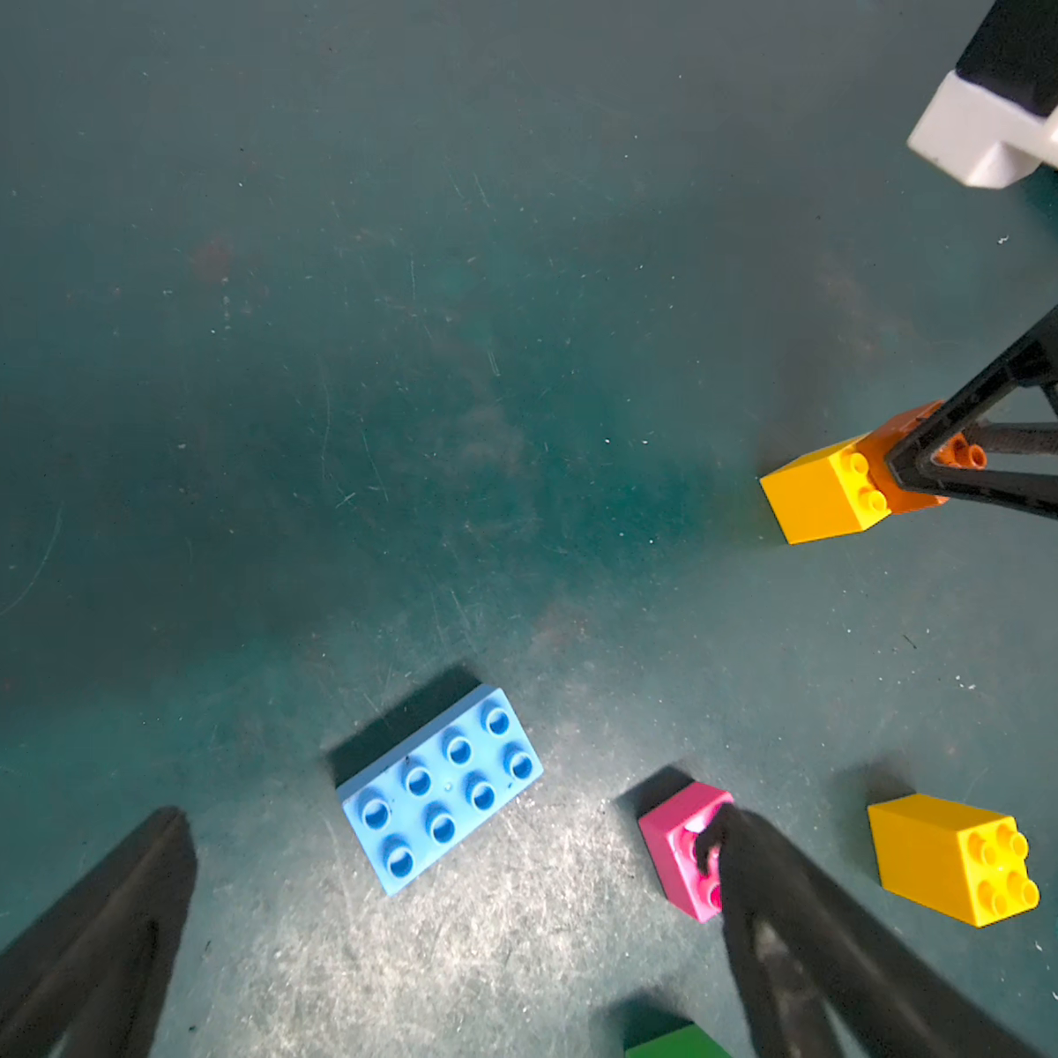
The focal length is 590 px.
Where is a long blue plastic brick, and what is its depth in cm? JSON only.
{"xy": [464, 765], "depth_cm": 19.1}
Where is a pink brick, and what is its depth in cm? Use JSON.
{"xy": [669, 828], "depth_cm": 21.5}
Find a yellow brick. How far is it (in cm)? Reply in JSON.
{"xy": [951, 850], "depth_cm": 22.6}
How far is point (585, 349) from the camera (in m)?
0.260
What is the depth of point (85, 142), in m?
0.216
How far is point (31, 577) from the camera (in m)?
0.187
